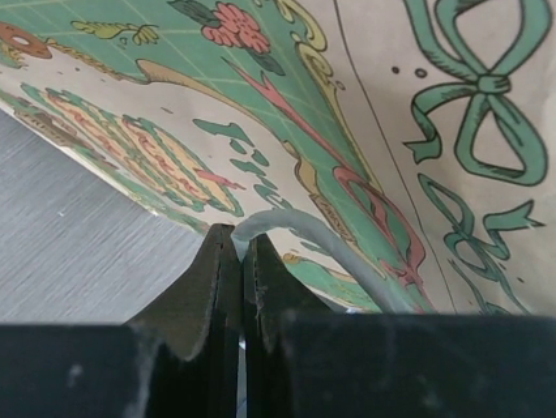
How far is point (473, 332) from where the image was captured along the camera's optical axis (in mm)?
35

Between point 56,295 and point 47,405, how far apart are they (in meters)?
0.314

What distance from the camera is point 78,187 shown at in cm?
30.5

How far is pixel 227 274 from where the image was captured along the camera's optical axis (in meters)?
0.103

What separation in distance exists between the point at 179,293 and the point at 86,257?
254 millimetres

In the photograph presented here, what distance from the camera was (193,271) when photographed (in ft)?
0.346

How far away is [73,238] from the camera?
0.313m

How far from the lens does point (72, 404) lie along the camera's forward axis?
0.102 ft

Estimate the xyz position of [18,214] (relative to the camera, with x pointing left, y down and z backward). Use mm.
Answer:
(147, 3, -283)

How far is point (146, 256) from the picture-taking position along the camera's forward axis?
0.360m

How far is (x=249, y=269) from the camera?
0.106 meters

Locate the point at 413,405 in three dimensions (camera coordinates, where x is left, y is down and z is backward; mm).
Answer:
(-8, 12, -32)

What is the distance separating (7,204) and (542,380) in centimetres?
29.5

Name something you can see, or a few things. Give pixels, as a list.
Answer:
- printed bag wall [354, 52]

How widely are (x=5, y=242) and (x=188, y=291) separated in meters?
0.234
